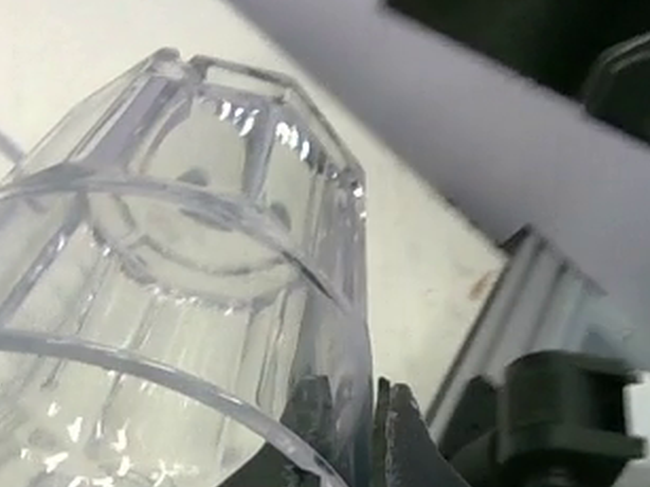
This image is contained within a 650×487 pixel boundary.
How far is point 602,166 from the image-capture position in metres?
0.70

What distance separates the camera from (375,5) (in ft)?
2.36

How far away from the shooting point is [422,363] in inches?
23.88

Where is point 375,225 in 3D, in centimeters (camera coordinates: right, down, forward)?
(4.2, -1.4, 66.6)

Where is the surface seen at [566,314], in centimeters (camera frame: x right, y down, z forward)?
(21.6, 6.3, 72.0)

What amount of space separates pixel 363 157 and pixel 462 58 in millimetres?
121

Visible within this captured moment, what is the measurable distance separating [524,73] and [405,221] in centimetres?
42.3

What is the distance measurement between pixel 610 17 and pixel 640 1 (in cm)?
1.3

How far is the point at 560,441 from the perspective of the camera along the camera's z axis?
429 mm

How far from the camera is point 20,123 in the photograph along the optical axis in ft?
1.78

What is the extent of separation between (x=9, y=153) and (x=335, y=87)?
335 mm

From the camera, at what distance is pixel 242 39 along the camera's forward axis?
2.331 feet

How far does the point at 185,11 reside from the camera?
2.271ft

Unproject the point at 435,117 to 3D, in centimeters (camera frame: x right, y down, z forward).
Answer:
(10.0, -11.3, 74.9)

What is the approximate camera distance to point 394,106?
0.76 meters

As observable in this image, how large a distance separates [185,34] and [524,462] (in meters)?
0.43

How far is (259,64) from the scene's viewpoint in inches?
27.79

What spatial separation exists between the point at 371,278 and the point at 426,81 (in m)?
0.21

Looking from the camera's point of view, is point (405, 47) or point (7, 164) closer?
point (7, 164)
